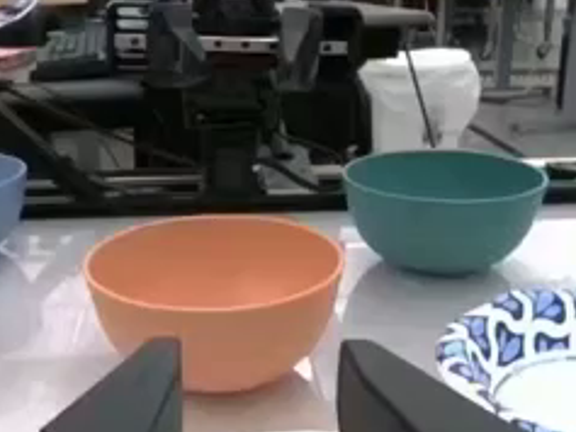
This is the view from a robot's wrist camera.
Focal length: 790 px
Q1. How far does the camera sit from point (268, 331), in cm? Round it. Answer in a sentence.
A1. The distance between the lens and point (268, 331) is 41 centimetres.

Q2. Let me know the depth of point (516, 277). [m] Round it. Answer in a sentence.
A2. From the viewpoint of this photo, point (516, 277) is 0.61 metres away.

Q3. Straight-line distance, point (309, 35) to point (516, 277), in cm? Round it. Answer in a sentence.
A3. The actual distance between point (309, 35) and point (516, 277) is close to 23 centimetres.

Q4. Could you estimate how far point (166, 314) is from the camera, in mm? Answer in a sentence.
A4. Measured from the camera, point (166, 314) is 393 millimetres away.

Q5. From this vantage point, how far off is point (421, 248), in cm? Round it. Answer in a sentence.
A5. Relative to the camera, point (421, 248) sits at a depth of 59 centimetres.

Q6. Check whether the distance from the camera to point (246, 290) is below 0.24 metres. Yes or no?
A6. No

